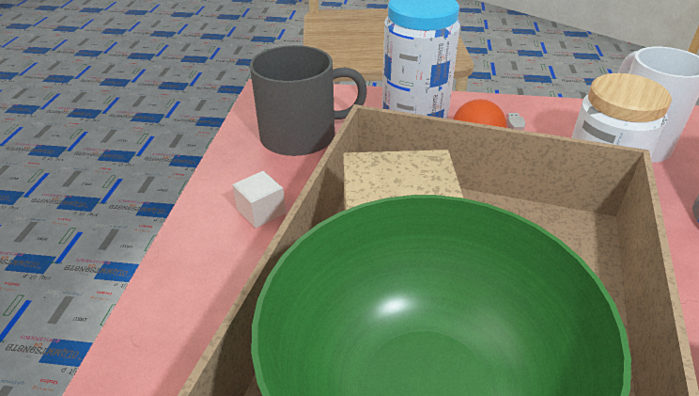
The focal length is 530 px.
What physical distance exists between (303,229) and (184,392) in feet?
0.531

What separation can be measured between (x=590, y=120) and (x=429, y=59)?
0.530 feet

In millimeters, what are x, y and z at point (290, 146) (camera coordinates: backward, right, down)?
(-562, -62, -54)

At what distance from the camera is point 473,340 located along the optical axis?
32.7 centimetres

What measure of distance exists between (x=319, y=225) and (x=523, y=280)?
0.419 feet

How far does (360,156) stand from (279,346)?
163mm

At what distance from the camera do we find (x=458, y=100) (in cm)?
65.8

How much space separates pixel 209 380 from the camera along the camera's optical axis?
0.979 ft

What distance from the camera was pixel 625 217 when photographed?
0.455 metres

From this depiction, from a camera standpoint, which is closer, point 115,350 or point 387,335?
point 387,335

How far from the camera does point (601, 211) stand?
0.487 metres

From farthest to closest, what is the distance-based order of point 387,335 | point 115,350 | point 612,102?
point 612,102, point 115,350, point 387,335

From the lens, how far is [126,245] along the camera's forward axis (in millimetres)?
1507

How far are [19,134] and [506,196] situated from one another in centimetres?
199.3

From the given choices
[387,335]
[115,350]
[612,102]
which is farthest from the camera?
[612,102]

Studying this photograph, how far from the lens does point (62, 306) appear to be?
52.96 inches

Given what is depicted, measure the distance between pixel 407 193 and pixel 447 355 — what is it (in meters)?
0.108

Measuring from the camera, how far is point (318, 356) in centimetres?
30.8

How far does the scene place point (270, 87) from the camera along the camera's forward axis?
0.523 m

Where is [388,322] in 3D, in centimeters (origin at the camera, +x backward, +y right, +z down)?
(-33.9, 2.5, 7.9)

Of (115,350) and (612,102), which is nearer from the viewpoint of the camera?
(115,350)

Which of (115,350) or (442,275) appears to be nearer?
(442,275)

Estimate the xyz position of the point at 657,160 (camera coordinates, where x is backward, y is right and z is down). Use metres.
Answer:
(-0.553, 0.324, -0.040)
